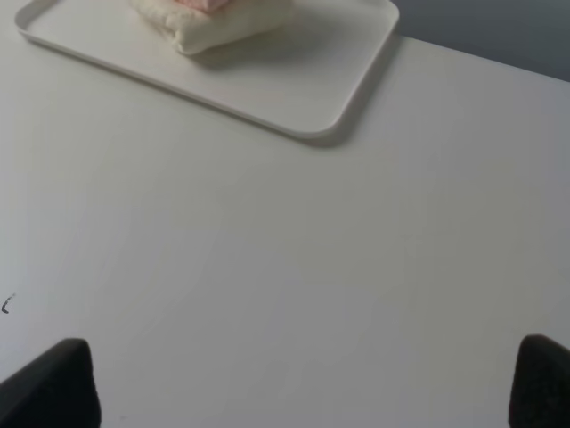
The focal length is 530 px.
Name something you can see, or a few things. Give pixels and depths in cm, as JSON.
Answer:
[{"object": "tray", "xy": [294, 90], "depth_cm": 55.5}, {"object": "cream towel", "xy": [214, 23], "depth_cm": 55.5}]

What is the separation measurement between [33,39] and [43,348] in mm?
360

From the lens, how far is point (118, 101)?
0.530 meters

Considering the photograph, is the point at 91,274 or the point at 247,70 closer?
the point at 91,274

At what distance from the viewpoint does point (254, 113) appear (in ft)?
1.740

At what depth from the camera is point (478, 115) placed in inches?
21.58

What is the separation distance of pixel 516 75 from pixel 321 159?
0.847 ft

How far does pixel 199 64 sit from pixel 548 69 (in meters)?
0.481

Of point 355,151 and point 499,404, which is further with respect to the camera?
point 355,151

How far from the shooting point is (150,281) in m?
0.409

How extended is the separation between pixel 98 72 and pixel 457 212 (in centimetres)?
37.9

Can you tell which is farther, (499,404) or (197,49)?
(197,49)

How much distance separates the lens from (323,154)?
1.648 feet

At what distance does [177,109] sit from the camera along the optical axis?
528 millimetres

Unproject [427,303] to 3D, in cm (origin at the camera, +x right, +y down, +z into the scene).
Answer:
(11.1, 6.5, 41.2)

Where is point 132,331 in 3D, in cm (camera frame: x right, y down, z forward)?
(-10.7, 8.0, 38.4)

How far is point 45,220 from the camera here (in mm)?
438

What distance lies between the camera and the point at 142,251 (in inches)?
16.75
